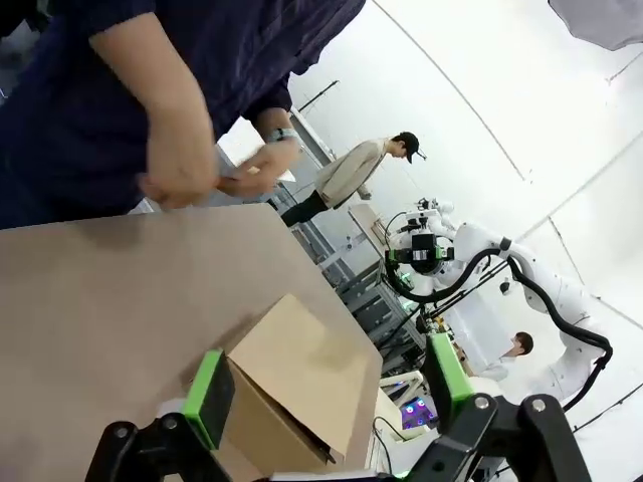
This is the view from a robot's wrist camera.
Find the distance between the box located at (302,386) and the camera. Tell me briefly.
Somewhere near 0.45 meters.
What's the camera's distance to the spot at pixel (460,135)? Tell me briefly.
3.77 meters.
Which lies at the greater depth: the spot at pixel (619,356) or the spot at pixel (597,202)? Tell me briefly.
The farther one is the spot at pixel (597,202).
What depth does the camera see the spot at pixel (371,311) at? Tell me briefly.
Maybe 2.76 meters.
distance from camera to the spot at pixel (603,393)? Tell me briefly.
Roughly 2.53 meters.
